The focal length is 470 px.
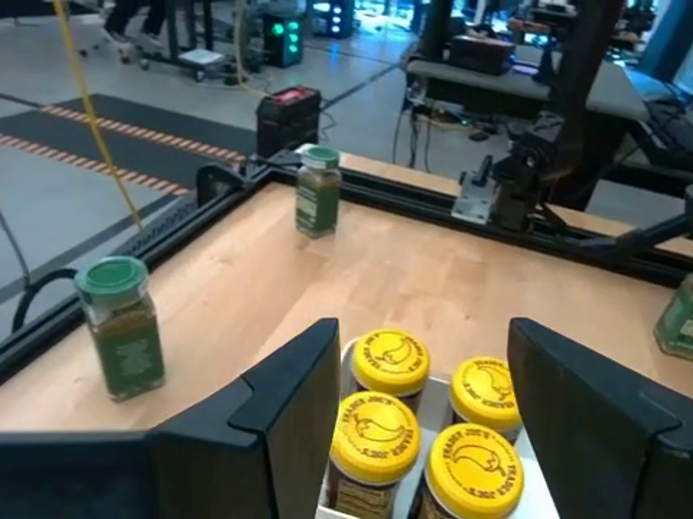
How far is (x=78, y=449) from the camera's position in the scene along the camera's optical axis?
0.120 ft

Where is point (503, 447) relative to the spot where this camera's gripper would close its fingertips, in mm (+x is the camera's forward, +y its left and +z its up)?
(130, -64, -79)

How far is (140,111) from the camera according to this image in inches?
128.38

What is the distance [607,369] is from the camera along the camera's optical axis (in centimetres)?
7.4

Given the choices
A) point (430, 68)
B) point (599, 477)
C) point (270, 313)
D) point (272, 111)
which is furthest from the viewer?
point (272, 111)

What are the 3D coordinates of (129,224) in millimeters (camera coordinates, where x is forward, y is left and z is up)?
(2112, 947, 155)

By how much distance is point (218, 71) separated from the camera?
4.09 m

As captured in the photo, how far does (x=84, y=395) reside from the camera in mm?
375

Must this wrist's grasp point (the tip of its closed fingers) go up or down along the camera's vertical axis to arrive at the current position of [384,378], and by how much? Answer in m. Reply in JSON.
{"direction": "down", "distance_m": 0.050}

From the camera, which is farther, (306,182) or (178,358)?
(306,182)

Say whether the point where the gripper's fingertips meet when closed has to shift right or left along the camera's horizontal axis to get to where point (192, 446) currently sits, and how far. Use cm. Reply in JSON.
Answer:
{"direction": "left", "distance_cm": 3.2}

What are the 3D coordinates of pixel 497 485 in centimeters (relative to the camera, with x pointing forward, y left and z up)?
(22.1, -7.3, -11.0)

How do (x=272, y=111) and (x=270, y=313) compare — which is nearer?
(x=270, y=313)

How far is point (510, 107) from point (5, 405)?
0.87 metres

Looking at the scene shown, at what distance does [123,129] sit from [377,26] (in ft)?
11.54

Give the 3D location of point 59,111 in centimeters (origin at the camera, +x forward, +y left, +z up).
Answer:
(309.2, 181.6, 94.1)

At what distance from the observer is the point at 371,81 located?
4454 mm

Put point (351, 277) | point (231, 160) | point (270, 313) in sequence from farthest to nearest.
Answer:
point (231, 160), point (351, 277), point (270, 313)

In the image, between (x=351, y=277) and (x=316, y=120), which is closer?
(x=351, y=277)

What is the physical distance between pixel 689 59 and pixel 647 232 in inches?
197.94

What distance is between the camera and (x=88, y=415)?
360 millimetres

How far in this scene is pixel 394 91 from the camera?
4.28 m

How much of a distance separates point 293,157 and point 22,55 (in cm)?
434.4

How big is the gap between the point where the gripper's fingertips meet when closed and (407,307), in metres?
0.40

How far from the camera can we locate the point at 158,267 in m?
0.52

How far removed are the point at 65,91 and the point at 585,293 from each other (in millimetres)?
3873

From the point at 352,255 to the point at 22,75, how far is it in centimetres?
405.8
